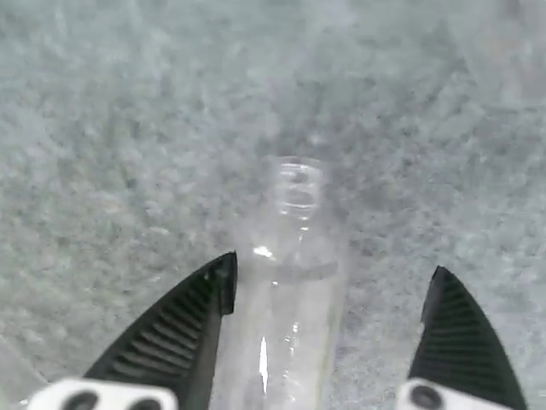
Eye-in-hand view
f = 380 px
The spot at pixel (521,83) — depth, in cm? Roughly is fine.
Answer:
14 centimeters.
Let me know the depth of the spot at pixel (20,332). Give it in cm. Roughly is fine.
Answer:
17 centimeters.
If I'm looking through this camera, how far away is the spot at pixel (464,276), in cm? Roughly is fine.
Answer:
17 centimeters.
